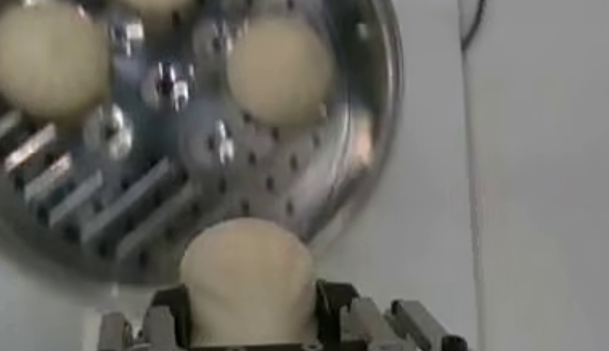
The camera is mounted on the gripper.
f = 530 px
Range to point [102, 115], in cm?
Estimated at 35.2 cm.
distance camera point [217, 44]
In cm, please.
Around 38.3 cm.
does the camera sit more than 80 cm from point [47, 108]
no
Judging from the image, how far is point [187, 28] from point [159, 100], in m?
Just about 0.058 m.
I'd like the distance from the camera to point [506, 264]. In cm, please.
It's roughly 60.6 cm from the lens.
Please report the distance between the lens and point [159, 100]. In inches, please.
It's roughly 14.4 in from the lens.
